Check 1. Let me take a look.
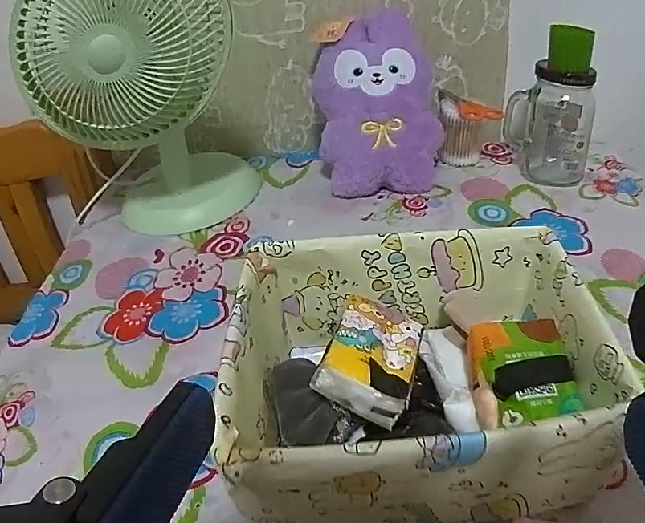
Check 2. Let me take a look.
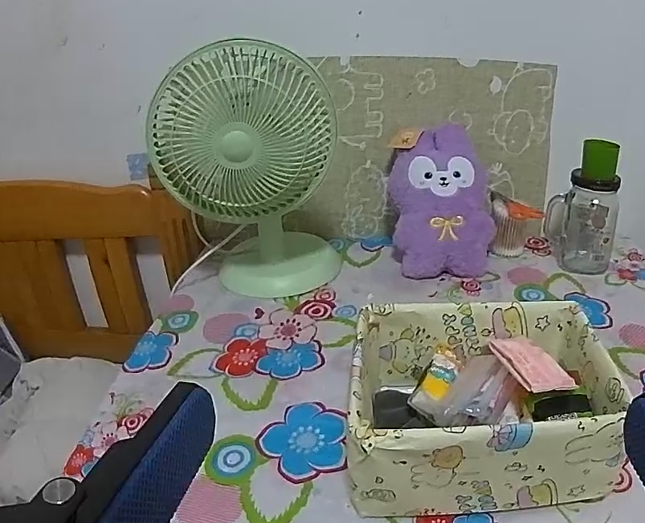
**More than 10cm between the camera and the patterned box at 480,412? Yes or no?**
Yes

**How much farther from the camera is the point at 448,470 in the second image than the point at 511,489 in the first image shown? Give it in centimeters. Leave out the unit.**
8.6

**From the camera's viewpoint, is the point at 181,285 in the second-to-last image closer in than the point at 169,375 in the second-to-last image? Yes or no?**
No

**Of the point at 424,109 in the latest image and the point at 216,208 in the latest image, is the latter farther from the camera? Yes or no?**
No

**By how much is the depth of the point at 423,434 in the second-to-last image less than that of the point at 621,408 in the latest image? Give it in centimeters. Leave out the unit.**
4.4

